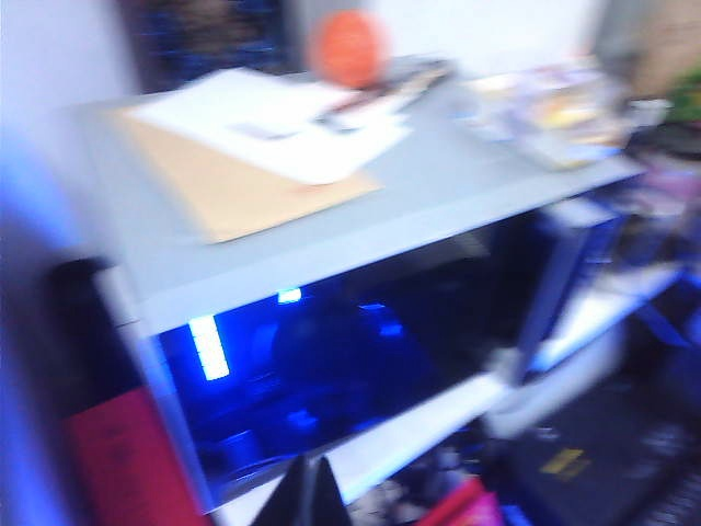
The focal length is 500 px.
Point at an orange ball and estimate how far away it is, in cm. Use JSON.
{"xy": [348, 57], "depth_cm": 48.8}
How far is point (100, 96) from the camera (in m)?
0.70
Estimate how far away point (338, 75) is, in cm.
50.4
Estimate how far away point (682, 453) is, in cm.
78.7
